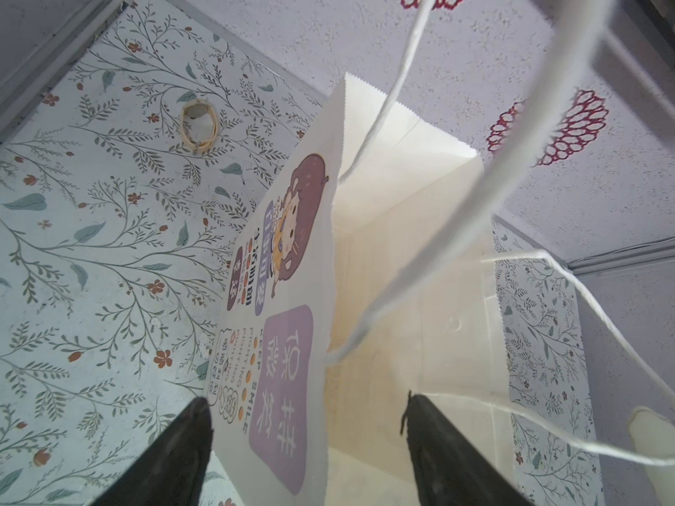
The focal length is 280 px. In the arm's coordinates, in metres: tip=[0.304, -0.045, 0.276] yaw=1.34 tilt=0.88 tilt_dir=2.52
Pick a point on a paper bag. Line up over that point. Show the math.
Paper bag: pixel (326, 241)
Spot straight below the gripper: (279, 401)
Gap right in the picture ≈ 0.009 m
Gap up in the picture ≈ 0.060 m
Picture right, in the arm's axes = (cos(yaw), sin(yaw)) = (cos(1.34), sin(1.34)) = (0.229, 0.973)
Picture up, in the arm's axes = (-sin(yaw), cos(yaw)) = (-0.973, 0.229)
Move = gap right * picture right + gap up * picture up = 0.009 * (0.229, 0.973) + 0.060 * (-0.973, 0.229) = (-0.056, 0.022) m
Target = tip + move = (0.304, -0.045) + (-0.056, 0.022) = (0.248, -0.023) m
Distance to move = sqrt((-0.056)^2 + 0.022^2) = 0.060 m
Lined up to begin with (within 0.02 m)? 0.060 >= 0.02, so no
